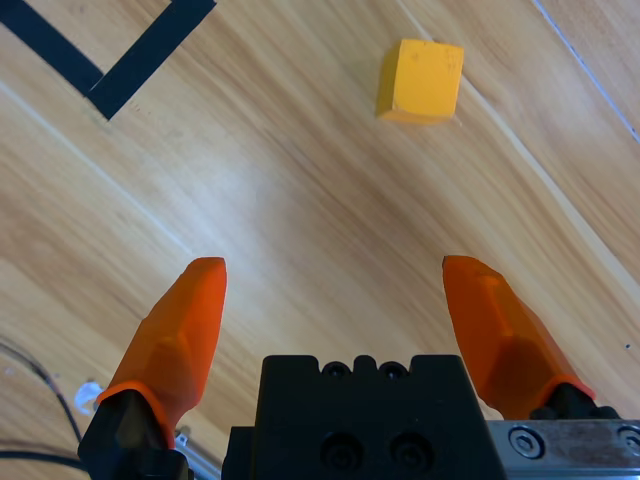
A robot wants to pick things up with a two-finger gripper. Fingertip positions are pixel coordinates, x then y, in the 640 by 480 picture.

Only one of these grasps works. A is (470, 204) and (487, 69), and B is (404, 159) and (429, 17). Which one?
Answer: B

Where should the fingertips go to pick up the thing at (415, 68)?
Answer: [[350, 68], [470, 100]]

